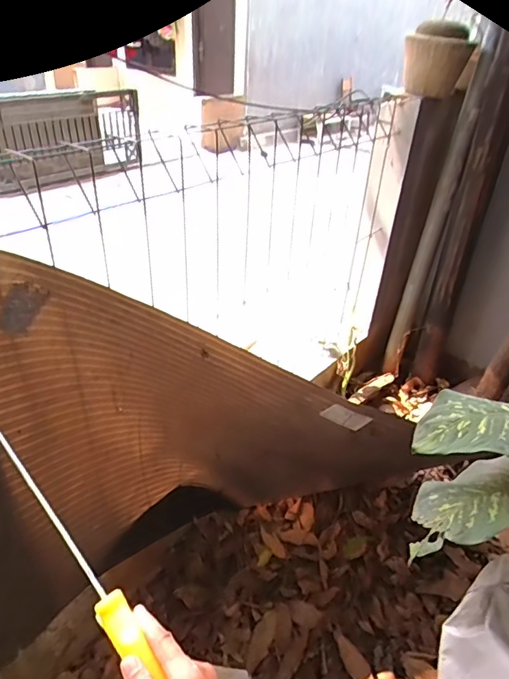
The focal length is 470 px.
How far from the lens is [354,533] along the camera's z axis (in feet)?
4.82

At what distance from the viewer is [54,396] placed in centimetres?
92.3

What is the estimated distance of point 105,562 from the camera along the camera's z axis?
1130 mm

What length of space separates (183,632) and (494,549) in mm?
966

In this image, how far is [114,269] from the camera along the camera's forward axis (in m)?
0.91

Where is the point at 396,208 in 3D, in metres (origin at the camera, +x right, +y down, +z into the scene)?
(0.515, -0.477, 1.716)

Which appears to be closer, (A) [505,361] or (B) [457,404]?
(B) [457,404]

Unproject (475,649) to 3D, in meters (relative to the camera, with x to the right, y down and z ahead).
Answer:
(0.378, 0.532, 0.811)

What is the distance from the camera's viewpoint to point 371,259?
1.82 meters

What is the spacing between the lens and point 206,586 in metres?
1.37

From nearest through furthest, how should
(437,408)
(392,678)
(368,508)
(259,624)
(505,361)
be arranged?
(437,408) < (392,678) < (259,624) < (368,508) < (505,361)

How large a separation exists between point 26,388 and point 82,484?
0.29 meters

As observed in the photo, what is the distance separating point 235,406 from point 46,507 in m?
0.54

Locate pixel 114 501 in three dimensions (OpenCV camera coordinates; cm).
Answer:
(-33.7, 39.0, 113.5)

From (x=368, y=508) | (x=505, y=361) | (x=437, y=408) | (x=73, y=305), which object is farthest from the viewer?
(x=505, y=361)

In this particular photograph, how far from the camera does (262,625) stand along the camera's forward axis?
49.35 inches

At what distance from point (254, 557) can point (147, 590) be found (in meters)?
0.34

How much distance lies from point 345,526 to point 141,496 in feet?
2.16

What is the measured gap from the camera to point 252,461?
123.0 cm

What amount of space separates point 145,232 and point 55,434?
44.1 cm

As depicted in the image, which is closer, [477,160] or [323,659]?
[323,659]

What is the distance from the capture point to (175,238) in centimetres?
100.1

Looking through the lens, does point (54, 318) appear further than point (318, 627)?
No
